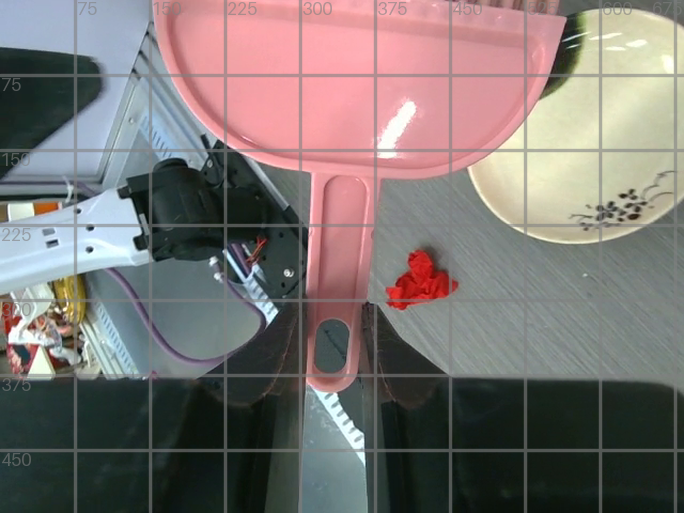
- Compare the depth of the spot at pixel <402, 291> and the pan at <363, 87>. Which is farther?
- The spot at pixel <402, 291>.
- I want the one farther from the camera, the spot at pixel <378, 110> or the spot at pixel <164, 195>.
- The spot at pixel <164, 195>.
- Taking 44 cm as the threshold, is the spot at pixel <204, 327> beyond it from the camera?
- Yes.
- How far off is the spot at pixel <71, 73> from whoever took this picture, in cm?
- Approx. 15.4 cm.
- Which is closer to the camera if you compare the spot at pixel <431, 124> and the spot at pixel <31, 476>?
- The spot at pixel <31, 476>.
